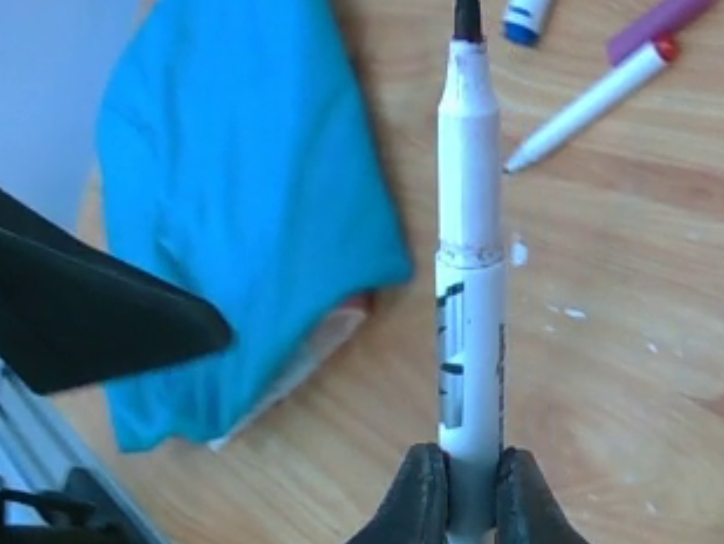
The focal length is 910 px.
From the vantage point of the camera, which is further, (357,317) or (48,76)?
(48,76)

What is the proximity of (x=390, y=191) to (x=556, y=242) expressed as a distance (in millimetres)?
113

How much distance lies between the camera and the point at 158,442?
51.5 cm

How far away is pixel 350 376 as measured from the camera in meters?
0.433

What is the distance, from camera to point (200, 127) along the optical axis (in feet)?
1.811

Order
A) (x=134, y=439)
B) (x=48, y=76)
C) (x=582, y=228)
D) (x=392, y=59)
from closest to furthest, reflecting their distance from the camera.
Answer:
(x=582, y=228) < (x=392, y=59) < (x=134, y=439) < (x=48, y=76)

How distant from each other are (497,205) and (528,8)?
27.6 centimetres

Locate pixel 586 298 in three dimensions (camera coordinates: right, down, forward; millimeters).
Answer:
(83, 10, 331)

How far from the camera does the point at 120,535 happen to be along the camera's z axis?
1.815 ft

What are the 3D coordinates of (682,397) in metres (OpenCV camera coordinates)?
(0.106, 0.041, 0.288)

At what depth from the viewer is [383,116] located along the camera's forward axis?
45.8 cm

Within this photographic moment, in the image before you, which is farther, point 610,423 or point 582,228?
point 582,228

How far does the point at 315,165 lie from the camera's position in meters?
0.445

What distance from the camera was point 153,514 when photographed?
1.827 feet

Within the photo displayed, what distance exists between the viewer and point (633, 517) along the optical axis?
0.292 m

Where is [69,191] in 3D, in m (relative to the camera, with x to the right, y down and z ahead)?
(-0.242, -0.066, 0.808)

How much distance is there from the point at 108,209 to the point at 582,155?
0.361 meters

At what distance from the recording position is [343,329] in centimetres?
43.3

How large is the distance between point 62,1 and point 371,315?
474 millimetres

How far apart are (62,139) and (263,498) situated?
440 mm

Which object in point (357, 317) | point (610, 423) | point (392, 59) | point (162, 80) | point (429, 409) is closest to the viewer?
point (610, 423)

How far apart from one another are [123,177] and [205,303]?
40.4cm
